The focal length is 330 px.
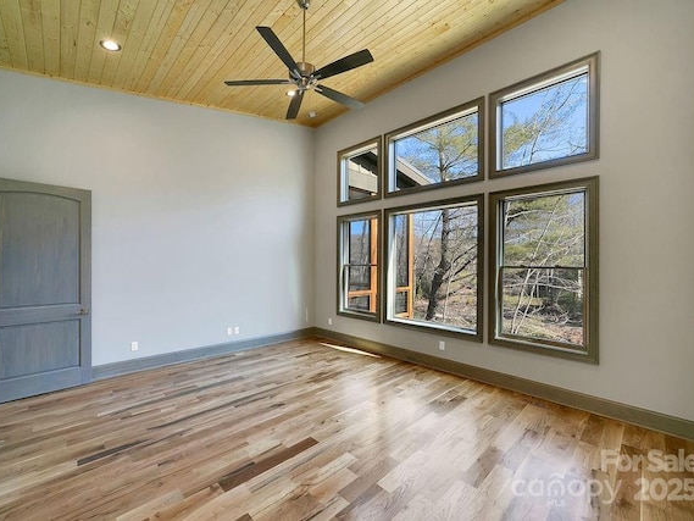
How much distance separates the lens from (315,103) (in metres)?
5.18

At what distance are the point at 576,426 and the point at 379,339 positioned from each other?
2668 millimetres

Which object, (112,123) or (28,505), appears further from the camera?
(112,123)

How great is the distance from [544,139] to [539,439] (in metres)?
2.86

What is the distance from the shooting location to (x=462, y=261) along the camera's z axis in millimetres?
4297

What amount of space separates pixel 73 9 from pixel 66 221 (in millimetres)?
2159

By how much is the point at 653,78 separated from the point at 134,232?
570cm

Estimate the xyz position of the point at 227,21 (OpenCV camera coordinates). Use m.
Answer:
(-1.17, -2.33, 3.21)

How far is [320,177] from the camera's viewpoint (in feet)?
20.3

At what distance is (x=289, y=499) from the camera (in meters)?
2.02

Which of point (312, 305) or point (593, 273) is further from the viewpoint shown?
point (312, 305)

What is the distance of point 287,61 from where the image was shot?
264 cm

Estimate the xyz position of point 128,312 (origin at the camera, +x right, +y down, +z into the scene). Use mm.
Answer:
(-2886, 690, 4299)

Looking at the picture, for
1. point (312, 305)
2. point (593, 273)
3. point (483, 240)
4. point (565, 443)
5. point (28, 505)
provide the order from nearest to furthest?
point (28, 505), point (565, 443), point (593, 273), point (483, 240), point (312, 305)

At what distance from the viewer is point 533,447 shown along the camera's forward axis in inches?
102

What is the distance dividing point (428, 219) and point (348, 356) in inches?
91.9

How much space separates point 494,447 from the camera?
259 centimetres

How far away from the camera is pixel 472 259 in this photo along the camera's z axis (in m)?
4.14

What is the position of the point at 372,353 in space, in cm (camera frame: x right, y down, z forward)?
(39, 144, 520)

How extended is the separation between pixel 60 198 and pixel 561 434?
5.59 metres

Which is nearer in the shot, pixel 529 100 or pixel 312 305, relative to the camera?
pixel 529 100

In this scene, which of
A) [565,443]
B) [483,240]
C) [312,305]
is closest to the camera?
[565,443]

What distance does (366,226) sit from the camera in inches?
224
